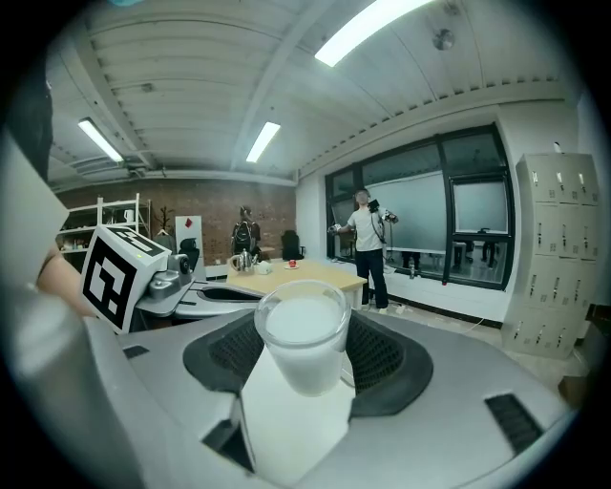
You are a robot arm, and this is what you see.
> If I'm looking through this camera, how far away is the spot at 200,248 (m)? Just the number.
2.5
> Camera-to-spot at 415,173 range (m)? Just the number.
1.9
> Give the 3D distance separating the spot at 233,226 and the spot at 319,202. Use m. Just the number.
2.2
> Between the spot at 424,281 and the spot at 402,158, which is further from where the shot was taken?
spot at 402,158
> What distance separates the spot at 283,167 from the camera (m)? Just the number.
3.7
